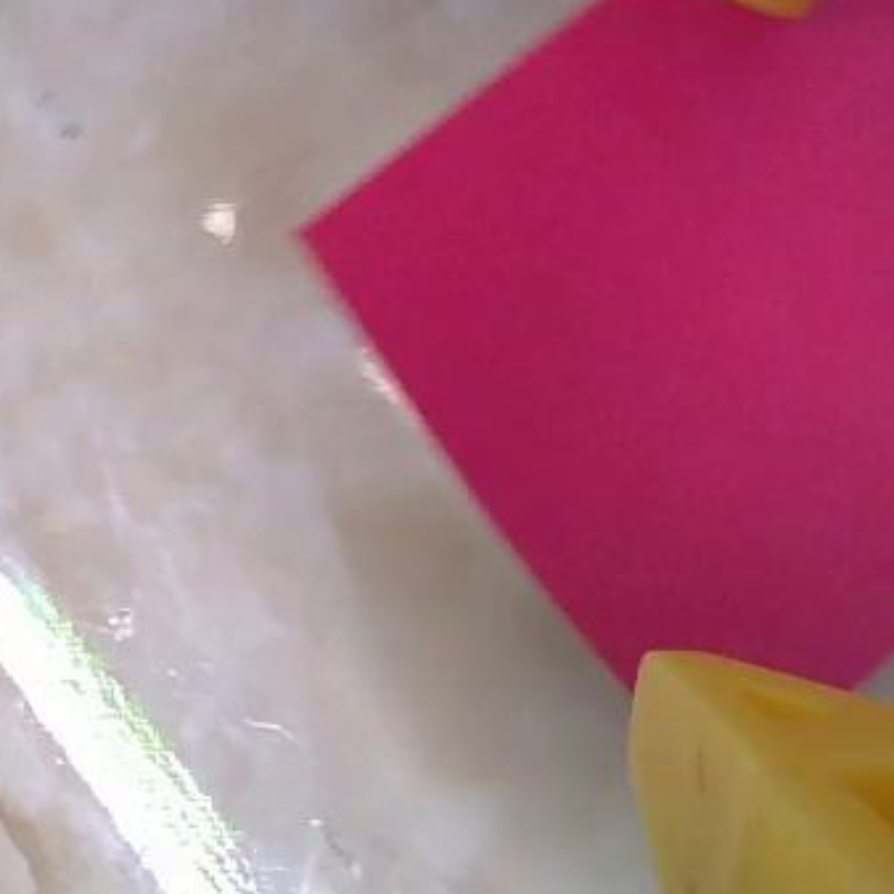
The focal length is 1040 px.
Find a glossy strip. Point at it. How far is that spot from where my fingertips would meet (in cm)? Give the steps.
Where the fingertips would meet: pixel (307, 703), depth ≈ 9.3 cm
Glossy strip: pixel (88, 712), depth ≈ 17.5 cm
Ahead = object depth - fingertip depth = 17.5 - 9.3 = 8.2 cm
Right of the fingertips ≈ -3.6 cm
Down from the fingertips ≈ 3.2 cm
Distance = sqrt(ahead^2 + right^2 + down^2) = sqrt(8.2^2 + (-3.6)^2 + 3.2^2) = 9.5 cm
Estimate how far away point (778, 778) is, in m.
0.067
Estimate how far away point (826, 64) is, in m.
0.153
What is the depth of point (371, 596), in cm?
16.7
